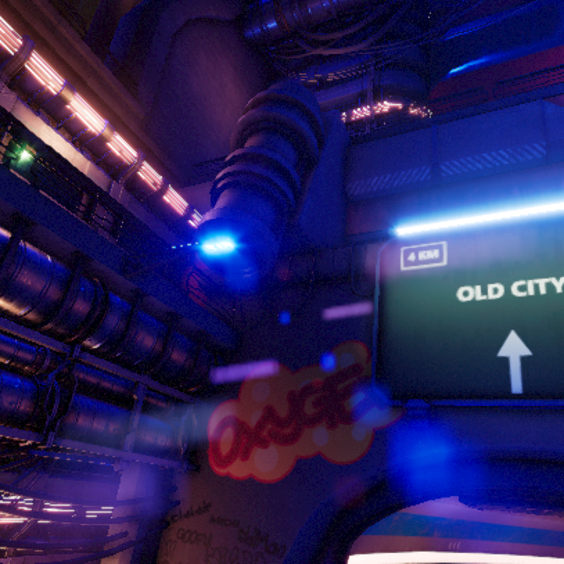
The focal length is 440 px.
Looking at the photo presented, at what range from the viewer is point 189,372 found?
14.4 meters

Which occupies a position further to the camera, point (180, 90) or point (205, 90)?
point (205, 90)

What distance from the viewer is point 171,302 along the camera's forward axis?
44.2ft

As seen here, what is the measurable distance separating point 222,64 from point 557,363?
30783mm

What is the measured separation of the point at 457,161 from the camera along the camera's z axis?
17772 millimetres

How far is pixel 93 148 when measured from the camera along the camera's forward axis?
18.5 meters

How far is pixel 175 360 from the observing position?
13.8 metres

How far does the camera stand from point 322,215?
1697cm

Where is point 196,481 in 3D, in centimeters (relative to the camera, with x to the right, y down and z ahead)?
(-292, 684, 1452)

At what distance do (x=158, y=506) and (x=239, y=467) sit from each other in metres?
3.05

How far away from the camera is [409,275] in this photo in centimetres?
1394

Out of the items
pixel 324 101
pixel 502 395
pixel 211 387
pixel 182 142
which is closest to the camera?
pixel 502 395

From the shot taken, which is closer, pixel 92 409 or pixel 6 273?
pixel 6 273

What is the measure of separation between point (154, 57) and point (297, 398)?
21014mm

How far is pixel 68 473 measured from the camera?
51.0ft

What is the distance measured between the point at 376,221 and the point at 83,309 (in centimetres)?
1216

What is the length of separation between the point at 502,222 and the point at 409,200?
574 cm

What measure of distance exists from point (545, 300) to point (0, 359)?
45.7 feet

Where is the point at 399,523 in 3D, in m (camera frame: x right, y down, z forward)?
(5.76, 11.82, 20.11)

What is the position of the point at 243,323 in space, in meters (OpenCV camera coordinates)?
(-1.44, 1.66, 16.83)

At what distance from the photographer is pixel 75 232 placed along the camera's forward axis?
1089 cm

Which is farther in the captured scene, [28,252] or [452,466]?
[452,466]

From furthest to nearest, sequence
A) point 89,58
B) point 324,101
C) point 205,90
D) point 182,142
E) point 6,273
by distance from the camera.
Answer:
point 324,101, point 205,90, point 182,142, point 89,58, point 6,273
